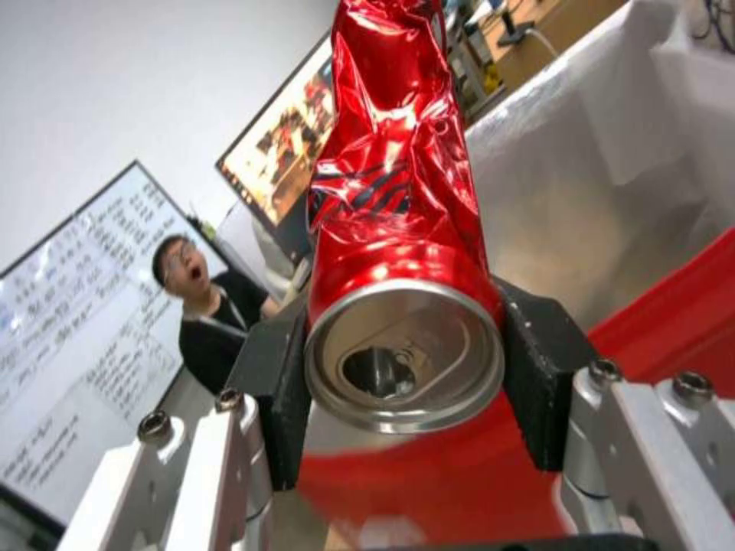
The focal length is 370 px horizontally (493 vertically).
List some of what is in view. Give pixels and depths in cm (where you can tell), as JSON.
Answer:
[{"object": "whiteboard", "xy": [70, 307], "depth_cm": 199.1}, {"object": "red drink can", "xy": [398, 229]}]

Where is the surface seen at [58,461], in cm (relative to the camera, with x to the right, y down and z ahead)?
(-147.0, 65.3, 175.2)

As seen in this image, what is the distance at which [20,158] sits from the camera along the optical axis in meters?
2.10

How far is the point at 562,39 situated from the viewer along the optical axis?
4.058ft

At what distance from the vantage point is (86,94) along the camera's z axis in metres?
2.46

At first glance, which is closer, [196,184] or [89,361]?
[89,361]

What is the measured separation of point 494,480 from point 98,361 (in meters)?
2.40

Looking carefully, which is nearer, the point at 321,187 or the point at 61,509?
the point at 321,187

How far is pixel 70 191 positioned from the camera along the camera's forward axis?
7.288 ft

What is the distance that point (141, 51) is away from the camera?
283.4cm

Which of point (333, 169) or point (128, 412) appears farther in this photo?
point (128, 412)

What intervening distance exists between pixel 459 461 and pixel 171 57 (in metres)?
3.58

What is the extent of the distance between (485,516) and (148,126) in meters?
3.15

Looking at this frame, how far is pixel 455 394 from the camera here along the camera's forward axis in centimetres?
11.0

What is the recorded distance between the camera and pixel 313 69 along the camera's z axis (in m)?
1.29

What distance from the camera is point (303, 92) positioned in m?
1.28

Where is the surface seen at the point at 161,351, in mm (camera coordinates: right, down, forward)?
(-1256, 336, 2266)

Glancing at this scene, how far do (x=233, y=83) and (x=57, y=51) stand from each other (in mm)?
1298
